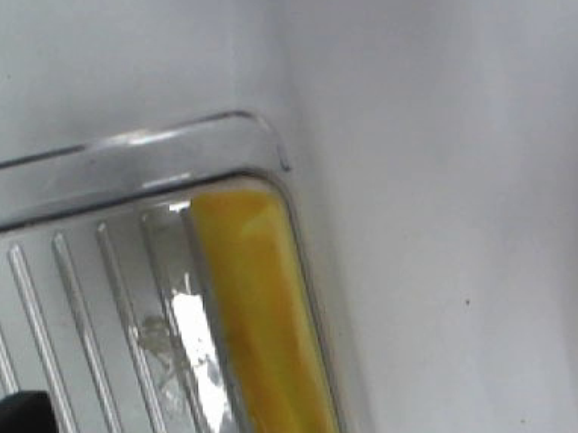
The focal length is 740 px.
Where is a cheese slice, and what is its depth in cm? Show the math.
Location: (280, 370)
Opposite edges: (253, 427), (333, 405)
Apparent size = sqrt((333 - 253)^2 + (427 - 405)^2) = 83 px
True size: about 2.3 cm
Distance = focal length * true size / apparent size = 740 * 2.3 / 83 = 20.5 cm
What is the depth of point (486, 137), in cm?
20.7
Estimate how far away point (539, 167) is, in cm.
21.1
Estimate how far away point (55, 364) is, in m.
0.201
